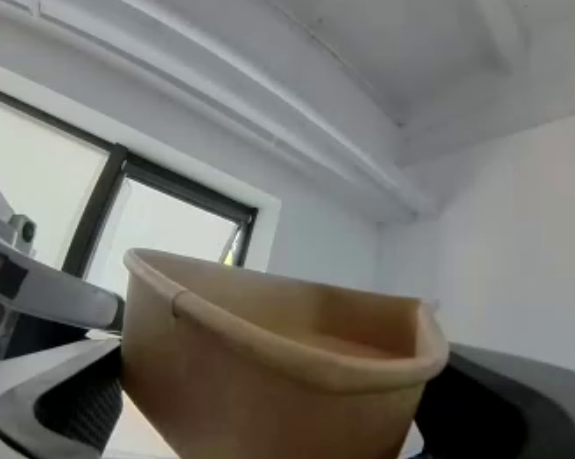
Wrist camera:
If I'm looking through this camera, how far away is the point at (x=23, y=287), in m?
about 0.102 meters
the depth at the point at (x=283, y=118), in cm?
about 119.8 centimeters
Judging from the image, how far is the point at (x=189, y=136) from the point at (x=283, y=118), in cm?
about 47.5 centimeters
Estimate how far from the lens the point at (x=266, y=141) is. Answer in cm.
about 134.9 centimeters
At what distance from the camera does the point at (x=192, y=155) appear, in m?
about 1.209 meters
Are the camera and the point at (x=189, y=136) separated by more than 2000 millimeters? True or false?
false
